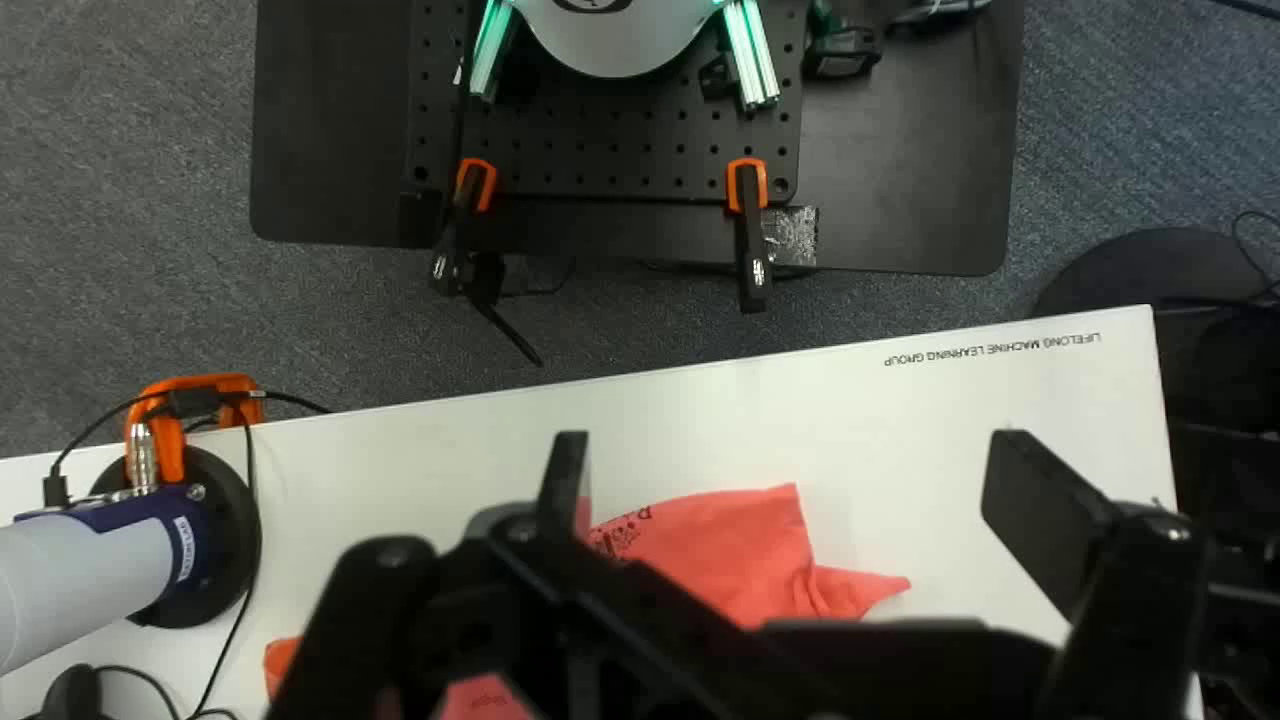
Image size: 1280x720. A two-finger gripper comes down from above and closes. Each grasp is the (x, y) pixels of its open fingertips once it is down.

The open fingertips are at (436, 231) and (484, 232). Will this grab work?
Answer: Yes

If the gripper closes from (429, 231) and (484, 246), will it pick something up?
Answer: Yes

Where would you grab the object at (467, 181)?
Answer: [[430, 215], [485, 233]]

